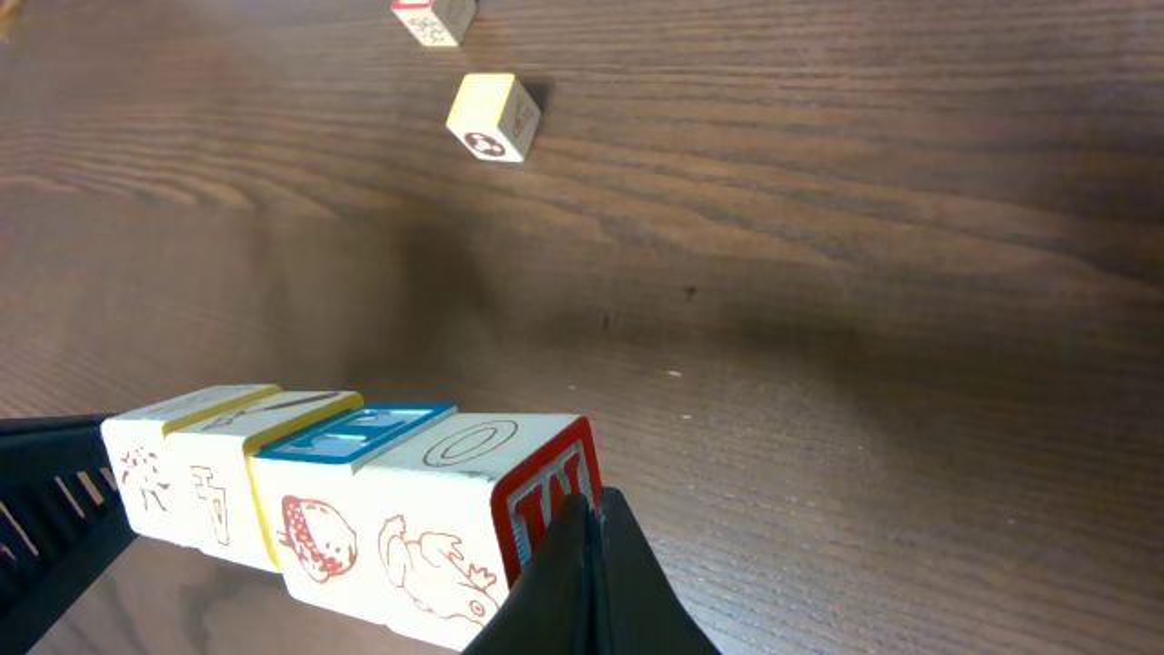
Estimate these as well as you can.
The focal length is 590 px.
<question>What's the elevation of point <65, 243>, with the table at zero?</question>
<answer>0 mm</answer>
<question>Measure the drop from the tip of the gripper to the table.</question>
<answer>138 mm</answer>
